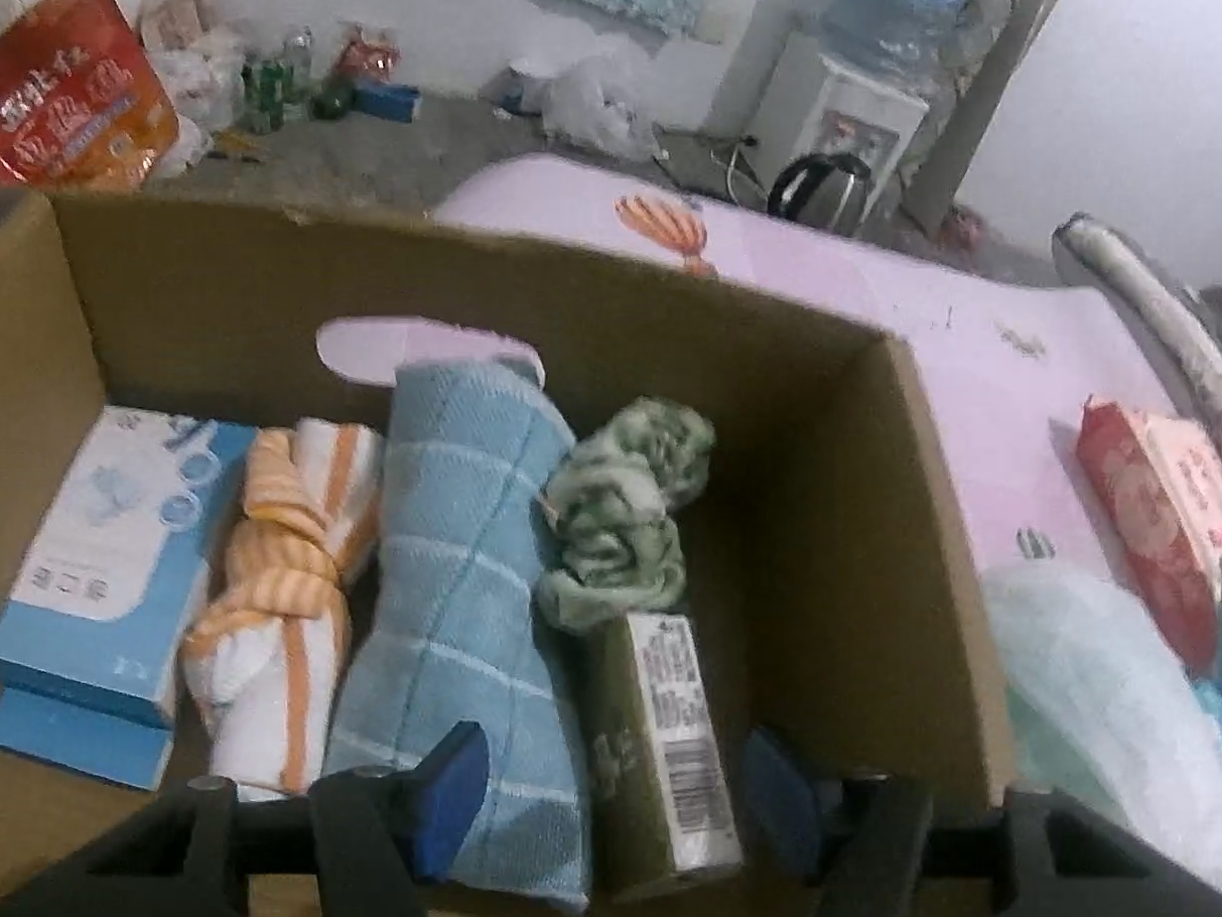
Query: Sliding the cardboard box at [934, 521] straight sideways out of the frame, which way is the longer trip, right or left?
Result: Left
Query: If I push the cardboard box at [934, 521] from its right side, will it move toward the centre or away from the centre of the photo?
Result: Toward the centre
